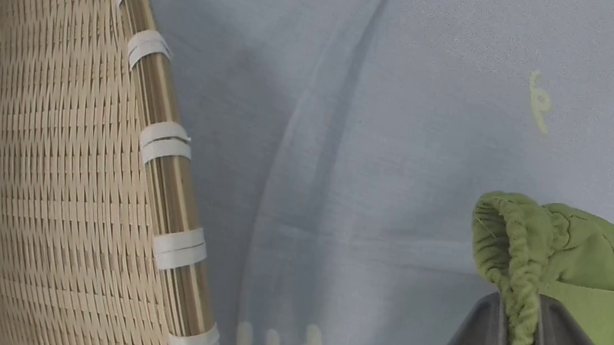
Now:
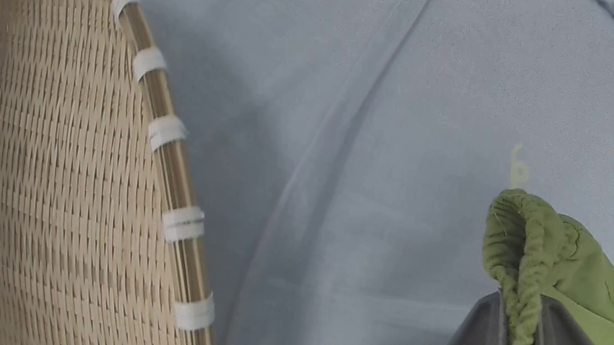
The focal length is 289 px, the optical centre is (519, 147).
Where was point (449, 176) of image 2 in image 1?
[466, 104]
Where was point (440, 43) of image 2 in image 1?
out of view
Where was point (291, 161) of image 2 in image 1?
[294, 100]
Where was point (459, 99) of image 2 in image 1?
[466, 26]
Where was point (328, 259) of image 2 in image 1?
[345, 202]
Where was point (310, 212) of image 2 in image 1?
[319, 151]
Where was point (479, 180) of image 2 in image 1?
[498, 108]
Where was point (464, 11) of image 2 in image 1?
out of view
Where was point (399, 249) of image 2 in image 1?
[422, 185]
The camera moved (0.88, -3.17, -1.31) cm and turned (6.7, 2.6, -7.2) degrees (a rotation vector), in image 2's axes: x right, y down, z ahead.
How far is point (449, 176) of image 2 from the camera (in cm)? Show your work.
Same point in image 1: (466, 104)
Lens distortion: small
Corrected for the turn = (466, 104) rotated by (-6.7, -2.6, 7.2) degrees = (457, 131)
Shift in y = 131 - 176 = -45 px
Pixels from centre = 131 - 147 = -16 px
Depth = (focal length * move down - pixels from centre * move ahead) / shift = (289 * (-3.17) - (-16) * (-1.31)) / (-45) = (-916.13 - 20.96) / (-45) = -937.09 / (-45) = 20.8 cm
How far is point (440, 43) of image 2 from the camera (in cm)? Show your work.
Same point in image 1: out of view, so can't triangulate
Estimated depth ≈ 21.4 cm
